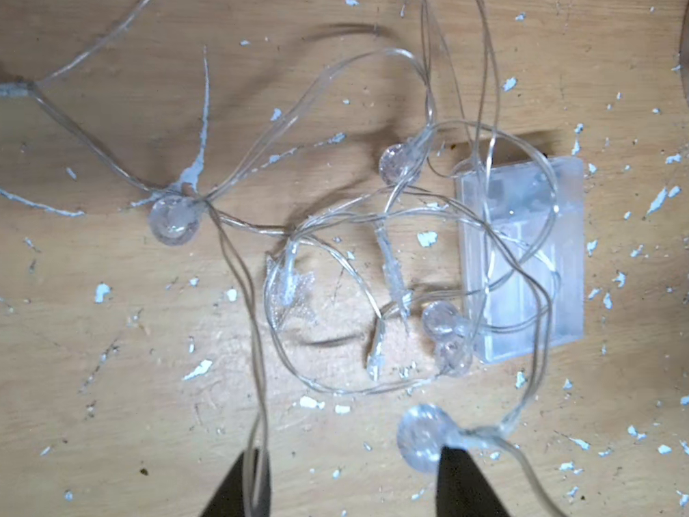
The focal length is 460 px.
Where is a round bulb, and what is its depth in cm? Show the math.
Position in the image: (428, 431)
Endpoints: (405, 461), (444, 412)
Size in the image = sqrt((444 - 405)^2 + (461 - 412)^2) = 63 px
Physical size ≈ 2.8 cm
Distance = focal length * physical size / size in the image = 460 * 2.8 / 63 = 20.4 cm
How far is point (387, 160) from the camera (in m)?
0.186
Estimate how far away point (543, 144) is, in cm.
20.5
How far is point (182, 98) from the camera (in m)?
0.162
